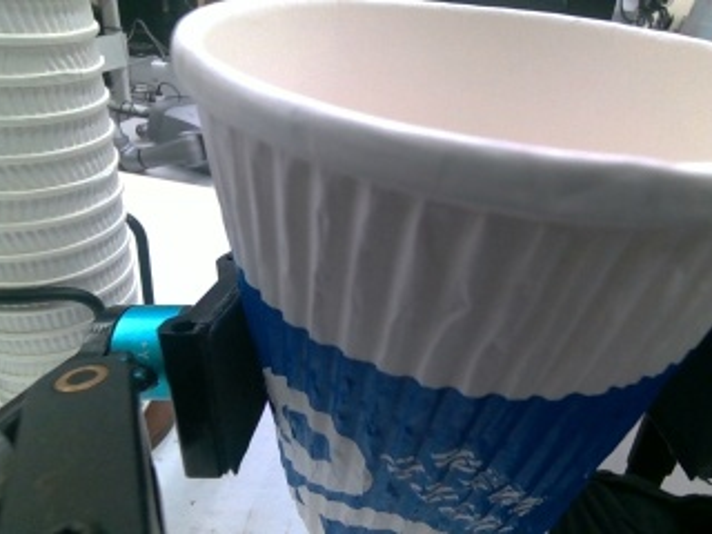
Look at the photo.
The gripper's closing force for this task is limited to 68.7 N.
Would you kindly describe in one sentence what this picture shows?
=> The picture shows a close view of a white and blue ribbed cup held by a black gripper with a turquoise fitting, beside a stack of similar white cups over a white surface.
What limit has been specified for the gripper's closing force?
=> 68.7 N
Measure how far the cup at pixel <508, 279> and pixel <265, 274> are from each other. Measure in centimetres. Answer in JSON.
=> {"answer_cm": 3.2}
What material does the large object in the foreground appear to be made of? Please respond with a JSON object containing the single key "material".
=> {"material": "paper"}
what depth is pixel <134, 281> at
Measure in centimetres. Answer in JSON.
=> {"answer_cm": 27.7}
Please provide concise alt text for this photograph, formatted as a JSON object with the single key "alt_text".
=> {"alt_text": "A blue and white ribbed cup between the black jaws of a gripper, with a tall stack of white ribbed cups to the left."}
is the cup at pixel <508, 279> nearer to camera compared to pixel <136, 112>
Answer in JSON.
=> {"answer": true}
